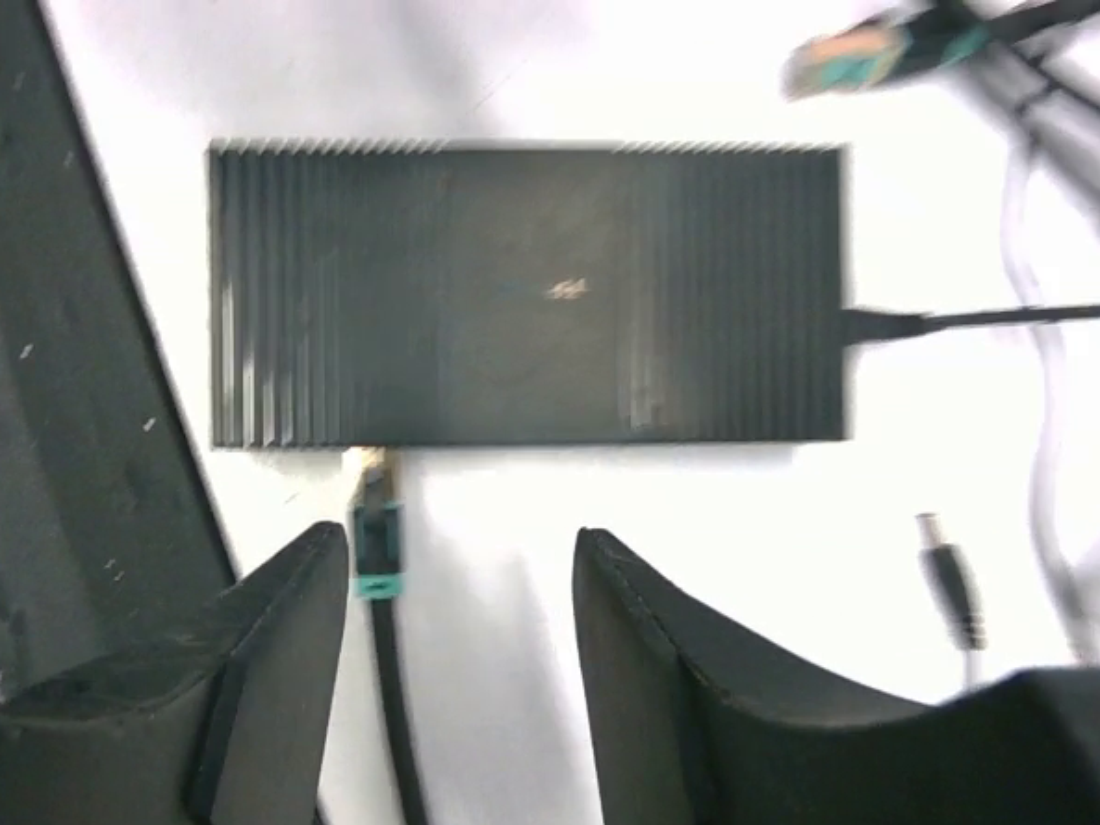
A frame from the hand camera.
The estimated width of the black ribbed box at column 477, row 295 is 0.063 m.
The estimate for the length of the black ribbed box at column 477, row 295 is 0.136 m.
